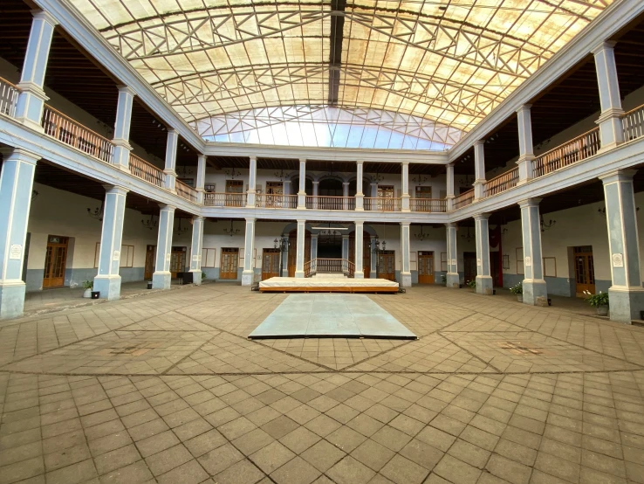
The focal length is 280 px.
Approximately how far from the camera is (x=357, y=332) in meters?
5.42

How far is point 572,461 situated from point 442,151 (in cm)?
1701

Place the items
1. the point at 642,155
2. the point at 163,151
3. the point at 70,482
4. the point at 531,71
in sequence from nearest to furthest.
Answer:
1. the point at 70,482
2. the point at 642,155
3. the point at 531,71
4. the point at 163,151

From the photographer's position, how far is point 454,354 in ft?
14.9

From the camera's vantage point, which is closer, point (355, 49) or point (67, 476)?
point (67, 476)

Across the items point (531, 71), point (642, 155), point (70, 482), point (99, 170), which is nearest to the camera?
point (70, 482)

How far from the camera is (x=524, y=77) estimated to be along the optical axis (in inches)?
520

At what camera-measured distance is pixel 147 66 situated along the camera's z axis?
1334cm

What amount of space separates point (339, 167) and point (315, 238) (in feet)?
16.7

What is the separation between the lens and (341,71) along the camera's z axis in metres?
15.5

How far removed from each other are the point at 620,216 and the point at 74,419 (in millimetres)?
11415

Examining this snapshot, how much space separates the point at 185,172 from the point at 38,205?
28.9 feet

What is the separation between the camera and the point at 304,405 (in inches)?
112

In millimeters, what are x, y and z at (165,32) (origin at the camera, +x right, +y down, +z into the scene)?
(-6585, -8786, 11586)

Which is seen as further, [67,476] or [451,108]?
[451,108]

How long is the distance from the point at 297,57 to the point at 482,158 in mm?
10882

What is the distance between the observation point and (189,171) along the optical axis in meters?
19.0

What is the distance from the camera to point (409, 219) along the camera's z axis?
54.5 feet

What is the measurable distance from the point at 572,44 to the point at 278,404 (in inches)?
480

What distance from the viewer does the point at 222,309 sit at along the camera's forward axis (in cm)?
816

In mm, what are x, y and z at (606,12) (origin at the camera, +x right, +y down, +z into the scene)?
(7444, -6003, 7223)

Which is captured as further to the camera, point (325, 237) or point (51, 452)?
point (325, 237)

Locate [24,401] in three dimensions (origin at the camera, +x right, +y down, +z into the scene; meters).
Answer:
(-3.11, 1.67, 2.88)
